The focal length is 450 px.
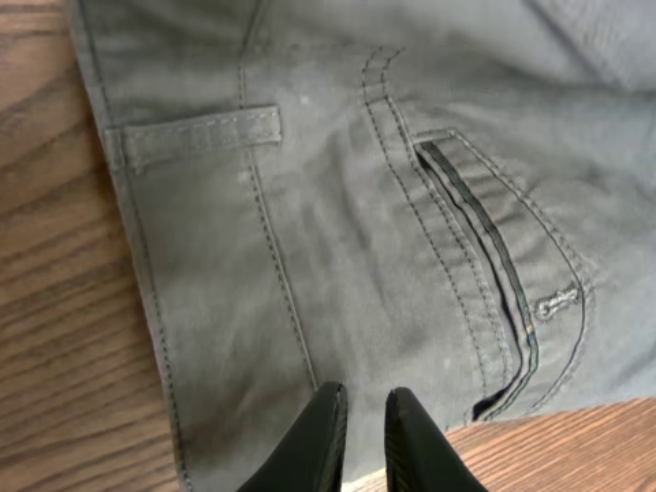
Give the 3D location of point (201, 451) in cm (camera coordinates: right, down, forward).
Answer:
(-3.9, 6.5, 14.3)

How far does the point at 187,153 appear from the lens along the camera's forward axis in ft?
0.488

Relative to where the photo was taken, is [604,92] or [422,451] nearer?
[422,451]

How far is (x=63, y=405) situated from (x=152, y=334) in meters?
0.041

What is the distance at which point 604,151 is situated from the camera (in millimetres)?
202

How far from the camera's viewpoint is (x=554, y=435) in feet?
0.741

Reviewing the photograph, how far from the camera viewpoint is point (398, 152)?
0.534ft

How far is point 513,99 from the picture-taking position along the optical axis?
0.610ft

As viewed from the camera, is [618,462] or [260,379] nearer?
[260,379]

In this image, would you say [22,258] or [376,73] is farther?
[376,73]

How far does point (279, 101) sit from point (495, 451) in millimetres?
193

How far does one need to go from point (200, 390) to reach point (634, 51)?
0.242 metres

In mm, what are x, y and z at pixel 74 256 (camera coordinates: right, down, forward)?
(-80, 3, 148)

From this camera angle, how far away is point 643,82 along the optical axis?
207mm

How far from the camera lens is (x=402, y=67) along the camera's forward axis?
0.549 feet

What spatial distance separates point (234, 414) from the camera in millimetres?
142

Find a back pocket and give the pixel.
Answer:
(491, 274)

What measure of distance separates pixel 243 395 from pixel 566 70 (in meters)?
0.192

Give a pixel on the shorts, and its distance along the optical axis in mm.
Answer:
(339, 205), 156 mm
